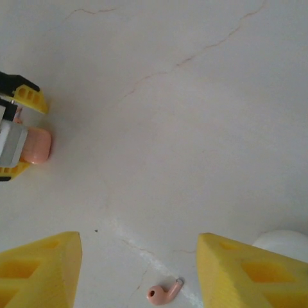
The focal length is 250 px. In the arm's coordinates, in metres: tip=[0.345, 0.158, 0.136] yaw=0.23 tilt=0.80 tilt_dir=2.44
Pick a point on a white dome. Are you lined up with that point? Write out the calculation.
White dome: at (294, 246)
Where the gripper would land if lowered straight down: (221, 217)
Gap right in the image ≈ 0.048 m
Gap up in the image ≈ -0.014 m
Image right, in the arm's axes = (cos(yaw), sin(yaw)) = (cos(0.23), sin(0.23)) = (0.974, 0.228)
Image up, in the arm's axes = (-sin(yaw), cos(yaw)) = (-0.228, 0.974)
Move = gap right × image right + gap up × image up = 0.048 × (0.974, 0.228) + (-0.014) × (-0.228, 0.974) = (0.050, -0.003) m
New position = tip + move = (0.345, 0.158) + (0.050, -0.003) = (0.395, 0.155) m
Length of the move = √(0.050² + (-0.003)²) = 0.050 m
Lined up (within 0.02 m)? 0.050 ≥ 0.02, so no
